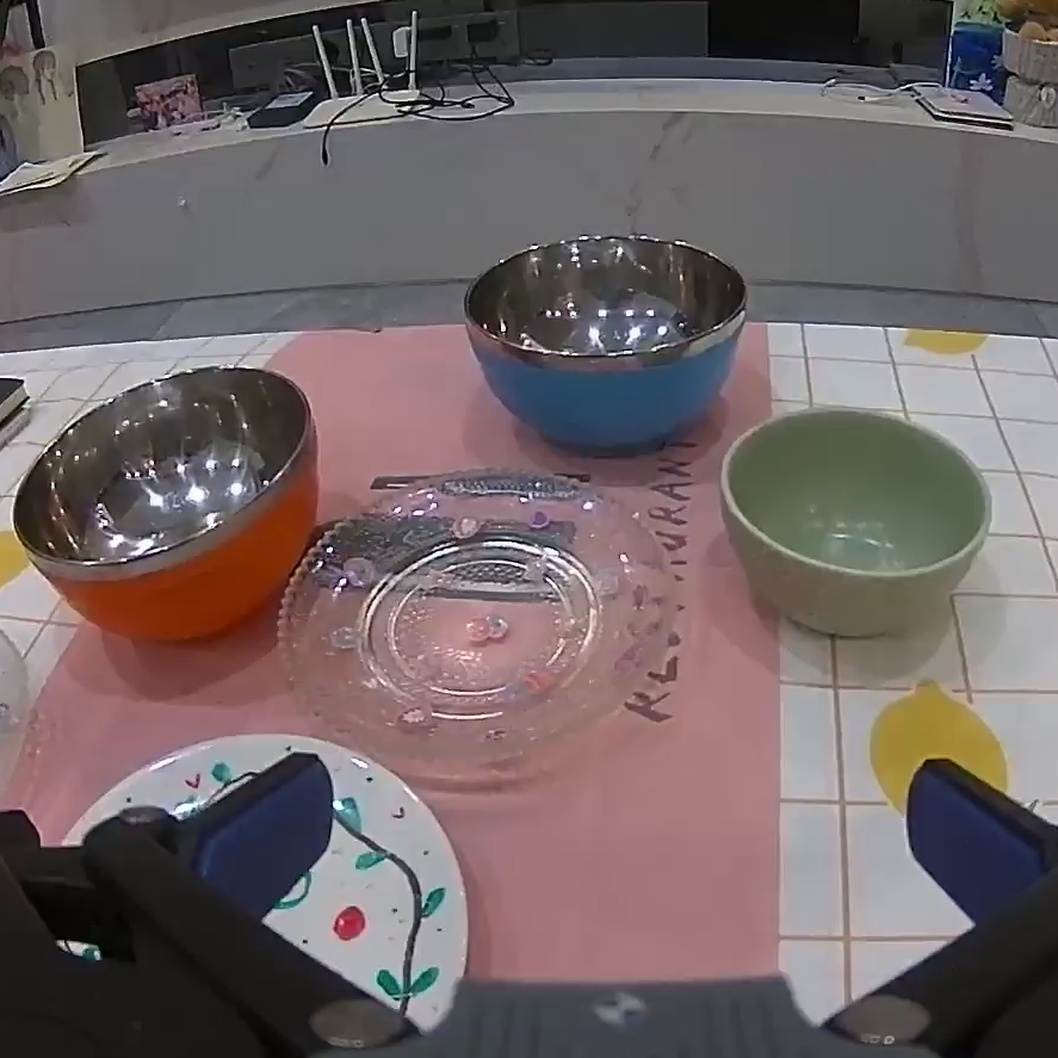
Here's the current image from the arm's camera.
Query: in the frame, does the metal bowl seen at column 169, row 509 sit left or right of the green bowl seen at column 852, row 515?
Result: left
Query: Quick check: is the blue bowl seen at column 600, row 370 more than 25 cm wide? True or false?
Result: false
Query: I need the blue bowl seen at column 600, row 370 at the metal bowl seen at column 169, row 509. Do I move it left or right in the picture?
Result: left
